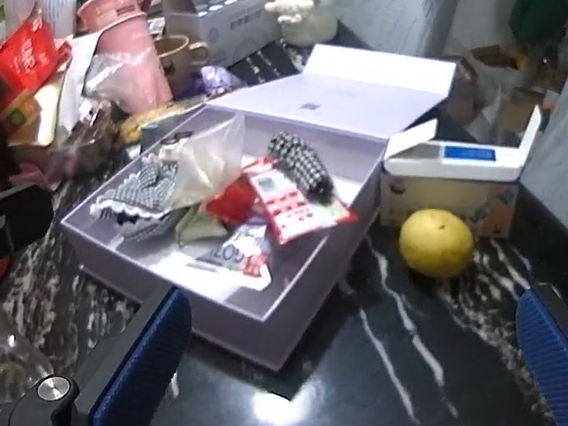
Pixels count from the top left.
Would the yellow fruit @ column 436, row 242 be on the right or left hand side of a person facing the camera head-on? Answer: Left.
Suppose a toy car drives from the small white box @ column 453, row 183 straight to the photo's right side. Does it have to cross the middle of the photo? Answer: No.
